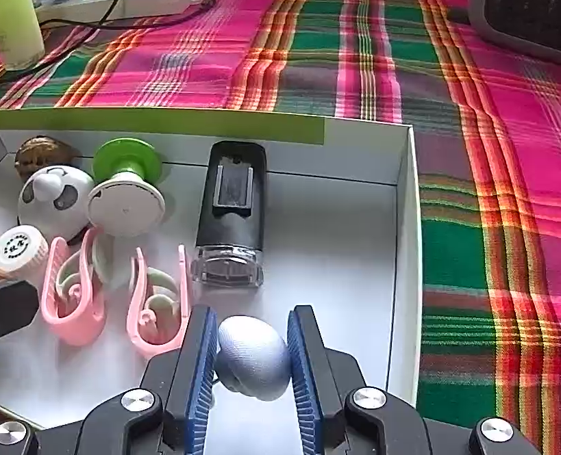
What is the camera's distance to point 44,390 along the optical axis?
0.133 metres

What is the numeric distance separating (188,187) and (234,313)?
0.072 meters

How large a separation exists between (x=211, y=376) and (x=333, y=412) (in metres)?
0.035

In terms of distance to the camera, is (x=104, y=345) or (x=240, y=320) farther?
(x=104, y=345)

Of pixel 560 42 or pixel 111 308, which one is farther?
pixel 560 42

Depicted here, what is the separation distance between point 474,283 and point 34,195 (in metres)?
0.197

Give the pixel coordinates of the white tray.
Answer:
(408, 234)

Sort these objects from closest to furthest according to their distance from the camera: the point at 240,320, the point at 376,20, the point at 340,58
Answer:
the point at 240,320, the point at 340,58, the point at 376,20

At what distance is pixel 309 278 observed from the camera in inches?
6.41

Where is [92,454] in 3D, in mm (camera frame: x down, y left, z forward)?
(40, 32, 60)

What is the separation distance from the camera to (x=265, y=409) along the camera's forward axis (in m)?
0.130

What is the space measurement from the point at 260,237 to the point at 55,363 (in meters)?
0.094

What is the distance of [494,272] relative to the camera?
162 millimetres

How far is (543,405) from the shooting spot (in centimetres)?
12.2

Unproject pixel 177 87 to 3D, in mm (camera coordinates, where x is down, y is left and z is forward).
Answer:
(-92, 67, 261)

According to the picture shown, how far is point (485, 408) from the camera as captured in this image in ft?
0.412

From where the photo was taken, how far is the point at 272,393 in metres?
0.105

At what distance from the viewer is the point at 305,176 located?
198 mm
